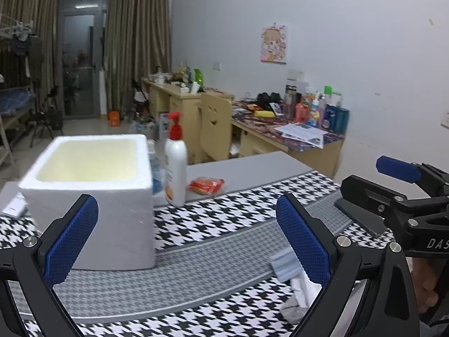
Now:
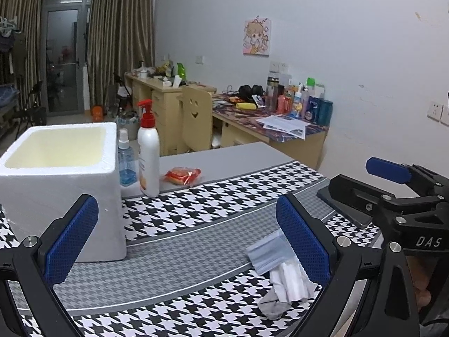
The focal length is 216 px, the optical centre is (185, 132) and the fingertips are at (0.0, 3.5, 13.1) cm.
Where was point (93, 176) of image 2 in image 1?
[130, 192]
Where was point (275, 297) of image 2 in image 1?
[295, 303]
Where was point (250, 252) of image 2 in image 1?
[273, 260]
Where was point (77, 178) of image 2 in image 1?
[114, 193]
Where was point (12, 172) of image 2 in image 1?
[44, 186]
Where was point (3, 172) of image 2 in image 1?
[36, 186]
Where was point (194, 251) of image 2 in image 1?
[220, 259]
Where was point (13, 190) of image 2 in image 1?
[43, 204]
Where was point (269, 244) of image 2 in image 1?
[292, 254]
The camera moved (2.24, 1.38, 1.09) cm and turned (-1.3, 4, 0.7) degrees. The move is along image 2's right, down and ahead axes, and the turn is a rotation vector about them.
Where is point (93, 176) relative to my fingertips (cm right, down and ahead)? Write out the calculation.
Match in image 1: (130, 192)
Lens distortion: too large to triangulate
Depth ≈ 20.4 cm
Right of the camera ≈ -9.5 cm
Down from the camera ≈ 4.5 cm
Offset = (right, down, depth) − fingertips = (-9.5, 4.5, 20.4) − (0.0, 3.5, 13.1) = (-9.5, 1.0, 7.3) cm
Would closing now pinch that exact spot? no
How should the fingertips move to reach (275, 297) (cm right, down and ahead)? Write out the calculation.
Match in image 1: (295, 303)
Lens distortion: too large to triangulate
Depth ≈ 19.1 cm
Right of the camera ≈ 11.0 cm
Down from the camera ≈ 20.3 cm
Offset = (right, down, depth) − fingertips = (11.0, 20.3, 19.1) − (0.0, 3.5, 13.1) = (11.0, 16.8, 6.0) cm
Would closing now pinch that exact spot? no
